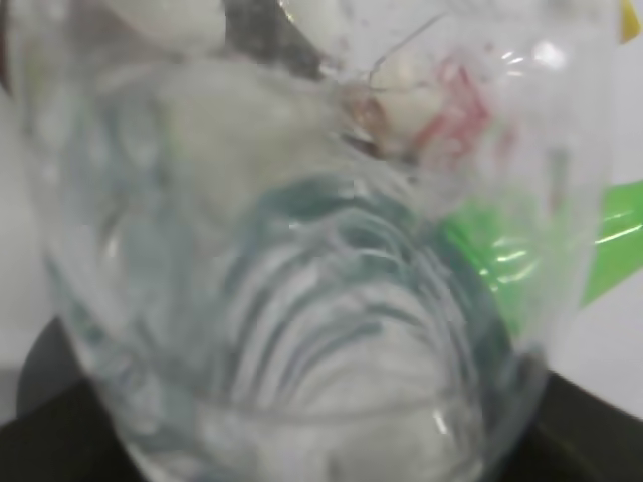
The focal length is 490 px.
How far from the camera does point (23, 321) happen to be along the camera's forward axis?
0.196m

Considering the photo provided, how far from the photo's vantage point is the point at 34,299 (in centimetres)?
20.2

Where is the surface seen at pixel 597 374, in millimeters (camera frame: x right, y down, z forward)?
(172, 95, 312)

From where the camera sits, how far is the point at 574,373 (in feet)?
1.057

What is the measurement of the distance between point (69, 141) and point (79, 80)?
0.033 m

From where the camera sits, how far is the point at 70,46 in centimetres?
24.7

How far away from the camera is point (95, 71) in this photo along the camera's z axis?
248 millimetres

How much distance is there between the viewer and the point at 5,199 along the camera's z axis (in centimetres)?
20.8

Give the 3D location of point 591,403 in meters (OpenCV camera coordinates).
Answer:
(0.038, 0.026, 0.071)

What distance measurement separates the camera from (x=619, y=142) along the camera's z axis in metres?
0.314

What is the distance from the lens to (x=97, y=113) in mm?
243

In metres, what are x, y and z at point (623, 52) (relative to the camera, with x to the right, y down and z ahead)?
(0.192, -0.109, 0.318)

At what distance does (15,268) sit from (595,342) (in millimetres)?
323

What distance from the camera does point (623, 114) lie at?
315mm
